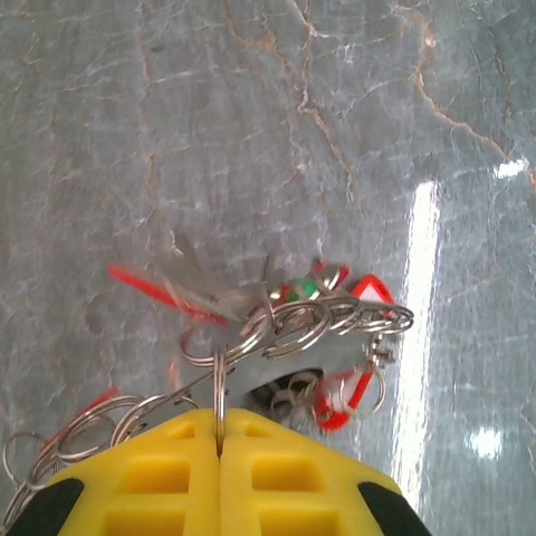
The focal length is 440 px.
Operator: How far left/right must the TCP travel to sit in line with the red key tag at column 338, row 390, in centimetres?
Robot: right: 5.6 cm
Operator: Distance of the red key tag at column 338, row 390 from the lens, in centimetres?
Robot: 20.4 cm
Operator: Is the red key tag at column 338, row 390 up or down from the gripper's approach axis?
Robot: down
